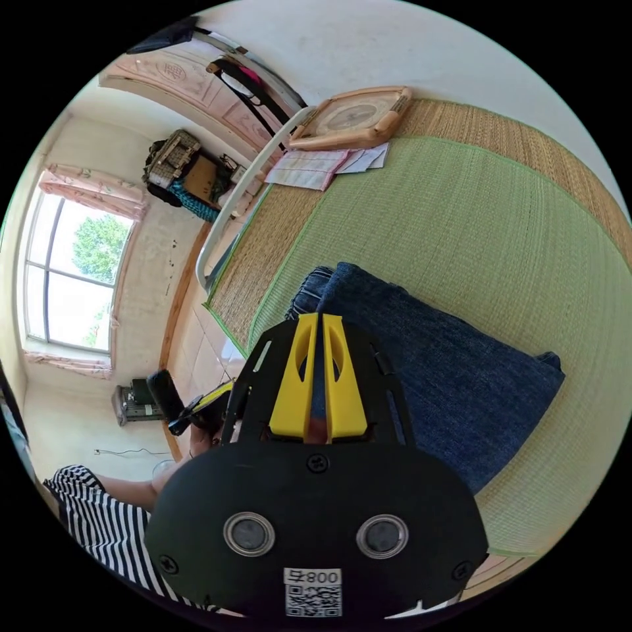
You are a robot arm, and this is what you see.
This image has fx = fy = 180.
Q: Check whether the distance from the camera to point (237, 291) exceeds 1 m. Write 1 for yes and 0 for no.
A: 0
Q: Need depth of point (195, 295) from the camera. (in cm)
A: 285.2 cm
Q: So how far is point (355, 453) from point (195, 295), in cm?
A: 360.6 cm
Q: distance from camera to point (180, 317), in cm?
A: 316.9 cm
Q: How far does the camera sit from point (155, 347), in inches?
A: 123.4 in
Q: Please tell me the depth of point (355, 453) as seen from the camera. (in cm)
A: 4.8 cm
